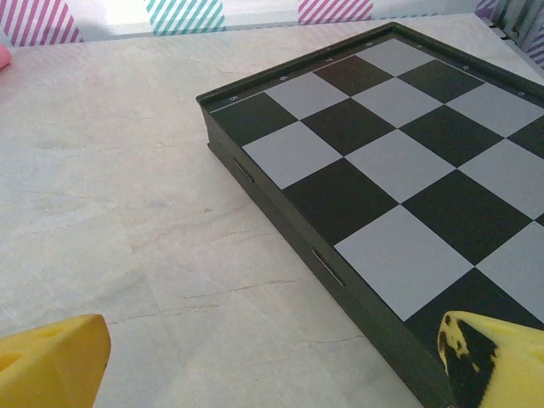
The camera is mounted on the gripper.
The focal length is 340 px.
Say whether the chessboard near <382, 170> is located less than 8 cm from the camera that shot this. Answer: Nope.
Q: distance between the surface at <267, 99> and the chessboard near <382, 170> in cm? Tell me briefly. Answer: About 9.1 cm, straight-line.
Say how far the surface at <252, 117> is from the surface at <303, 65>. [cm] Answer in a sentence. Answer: My estimate is 6.9 cm.
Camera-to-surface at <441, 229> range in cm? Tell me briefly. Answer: Maybe 14.6 cm.
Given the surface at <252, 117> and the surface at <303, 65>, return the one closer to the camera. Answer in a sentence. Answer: The surface at <252, 117> is the nearer one.
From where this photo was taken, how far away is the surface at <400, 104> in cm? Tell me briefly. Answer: Approximately 20.5 cm.
